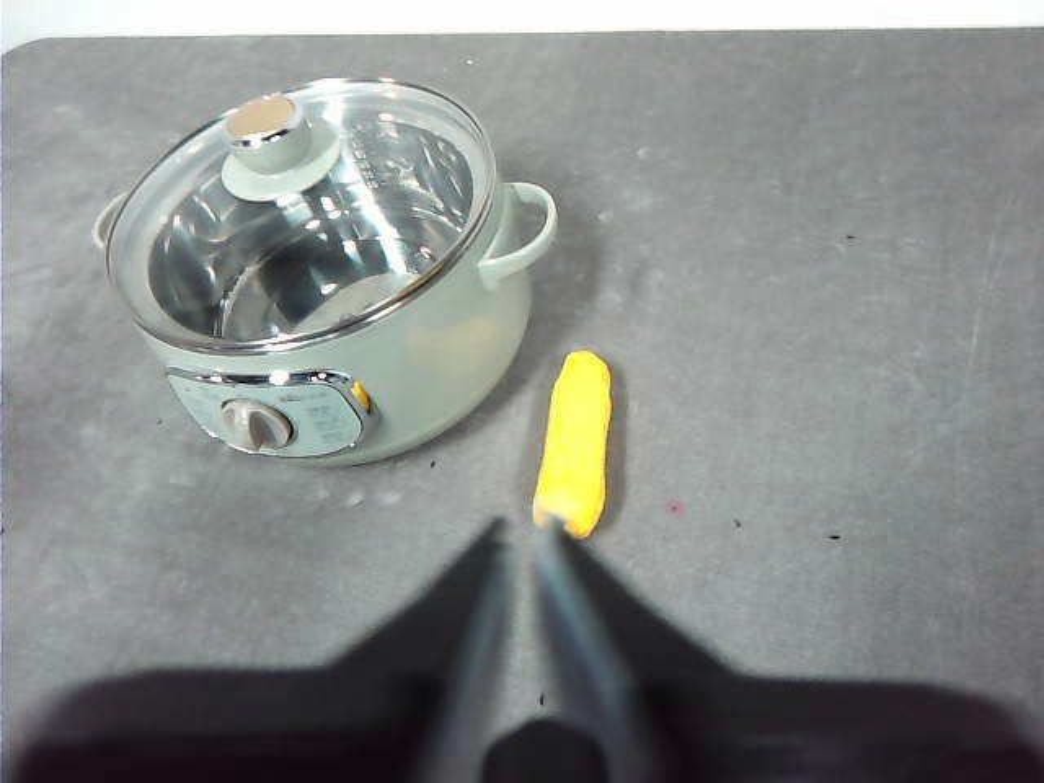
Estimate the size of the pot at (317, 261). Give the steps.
Physical size ≈ 21.6 cm
Edge pixels: (167, 374), (494, 174)
Size in the image = √((494 − 167)² + (374 − 174)²) = 383 px
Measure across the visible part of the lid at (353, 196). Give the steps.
Physical size ≈ 23.5 cm
Edge pixels: (111, 278), (490, 151)
Size in the image = √((490 − 111)² + (278 − 151)²) = 400 px
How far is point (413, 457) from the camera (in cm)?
48.8
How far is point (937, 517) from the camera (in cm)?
41.3
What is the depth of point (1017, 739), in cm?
5.4
